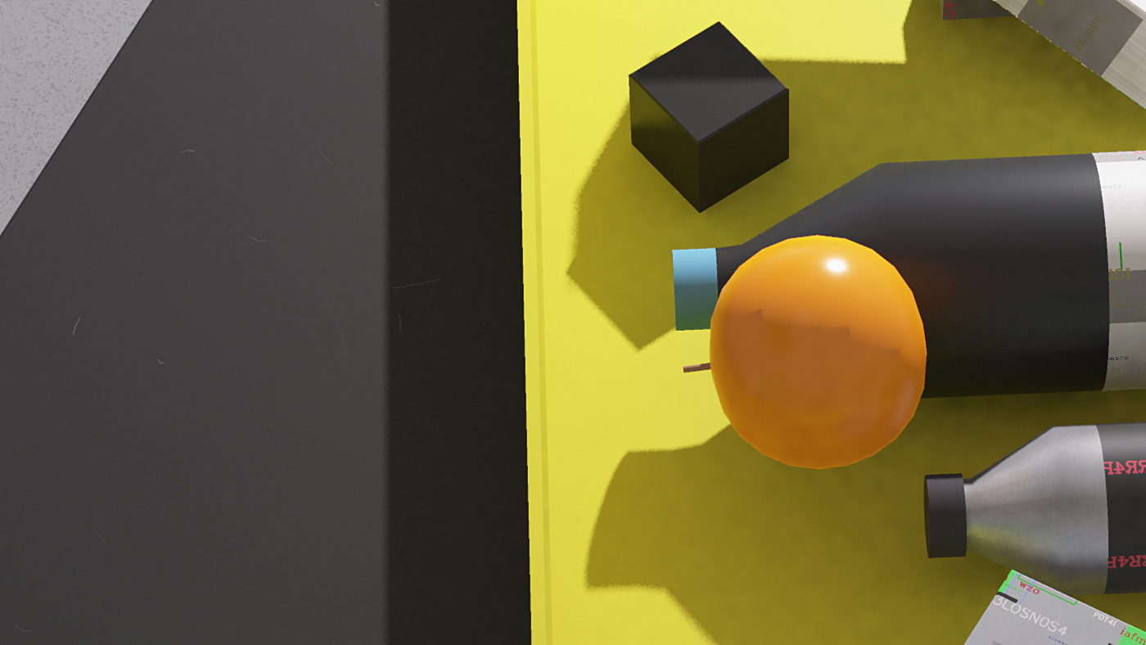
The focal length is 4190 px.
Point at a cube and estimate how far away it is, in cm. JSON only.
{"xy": [709, 116], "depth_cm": 160.0}
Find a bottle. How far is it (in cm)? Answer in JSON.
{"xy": [987, 266], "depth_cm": 150.6}
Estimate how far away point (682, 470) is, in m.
1.557
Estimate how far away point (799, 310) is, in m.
1.443
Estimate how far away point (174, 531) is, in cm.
155.4
